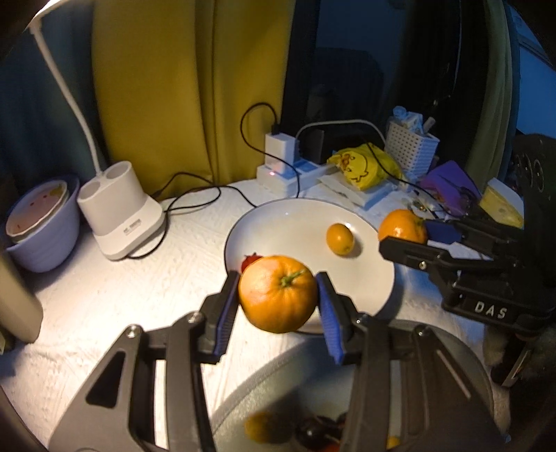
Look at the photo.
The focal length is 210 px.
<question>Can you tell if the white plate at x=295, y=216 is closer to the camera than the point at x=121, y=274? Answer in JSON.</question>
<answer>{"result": false}</answer>
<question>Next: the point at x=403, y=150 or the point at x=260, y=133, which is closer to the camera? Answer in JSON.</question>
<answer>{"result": "point at x=260, y=133"}</answer>
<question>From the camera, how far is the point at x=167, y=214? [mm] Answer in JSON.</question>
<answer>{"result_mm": 273}</answer>
